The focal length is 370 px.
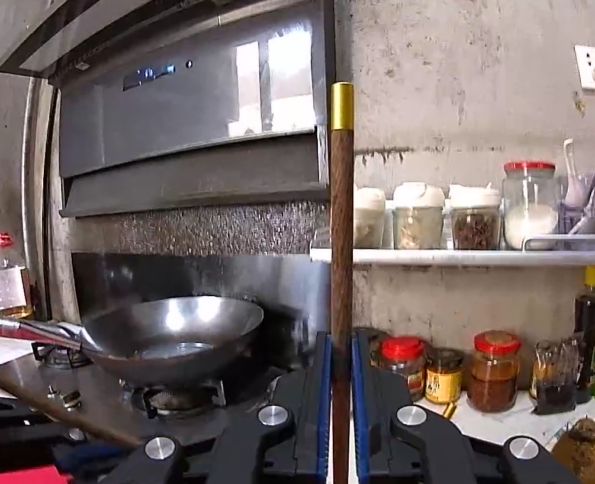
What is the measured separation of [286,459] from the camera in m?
0.068

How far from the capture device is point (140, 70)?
77.8 centimetres

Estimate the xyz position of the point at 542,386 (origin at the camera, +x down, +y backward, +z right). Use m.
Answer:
(0.242, -0.473, 0.403)

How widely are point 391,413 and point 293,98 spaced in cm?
63.4

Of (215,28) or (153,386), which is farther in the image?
(215,28)

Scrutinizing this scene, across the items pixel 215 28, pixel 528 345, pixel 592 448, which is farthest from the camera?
pixel 215 28

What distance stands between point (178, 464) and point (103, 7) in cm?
86.8

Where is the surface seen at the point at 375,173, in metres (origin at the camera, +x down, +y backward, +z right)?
(-0.125, -0.647, 0.141)

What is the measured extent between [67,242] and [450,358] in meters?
1.199

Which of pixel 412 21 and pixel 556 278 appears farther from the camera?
pixel 412 21

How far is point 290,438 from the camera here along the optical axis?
7.4 centimetres

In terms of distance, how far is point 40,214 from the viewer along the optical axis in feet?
3.694

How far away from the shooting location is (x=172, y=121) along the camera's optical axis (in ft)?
2.478

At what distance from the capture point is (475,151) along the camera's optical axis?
1.862ft

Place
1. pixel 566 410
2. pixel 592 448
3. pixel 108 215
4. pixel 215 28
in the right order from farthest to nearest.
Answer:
1. pixel 108 215
2. pixel 215 28
3. pixel 566 410
4. pixel 592 448

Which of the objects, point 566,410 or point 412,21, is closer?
point 566,410

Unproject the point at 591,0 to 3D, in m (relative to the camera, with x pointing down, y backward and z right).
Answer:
(-0.488, -0.415, 0.551)

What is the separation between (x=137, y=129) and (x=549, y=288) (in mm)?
949

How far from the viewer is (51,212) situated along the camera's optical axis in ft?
3.680

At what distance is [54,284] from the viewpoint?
116.3cm

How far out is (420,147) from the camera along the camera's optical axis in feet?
1.993

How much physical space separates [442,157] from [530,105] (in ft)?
0.635

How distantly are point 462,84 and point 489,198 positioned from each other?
23.6cm
